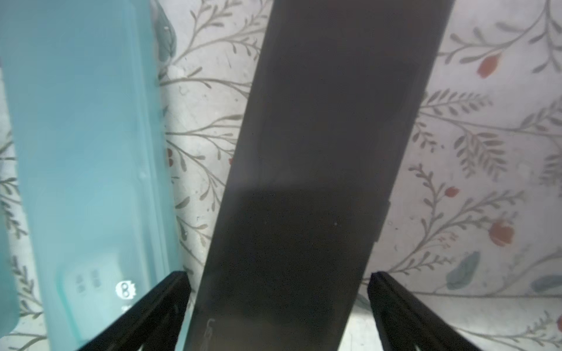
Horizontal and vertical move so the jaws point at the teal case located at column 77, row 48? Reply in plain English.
Needs 119 mm to the left and 98 mm up to point at the teal case located at column 77, row 48.
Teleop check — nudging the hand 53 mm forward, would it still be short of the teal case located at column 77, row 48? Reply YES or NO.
YES
